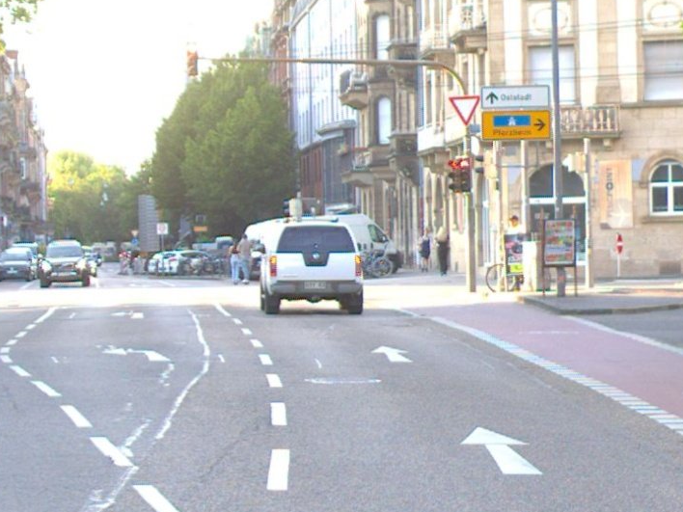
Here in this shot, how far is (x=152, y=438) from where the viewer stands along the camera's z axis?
963 inches

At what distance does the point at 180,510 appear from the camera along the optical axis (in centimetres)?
1828

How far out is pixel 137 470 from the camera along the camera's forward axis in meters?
21.2

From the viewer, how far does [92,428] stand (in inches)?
1019

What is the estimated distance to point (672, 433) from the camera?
25.8m
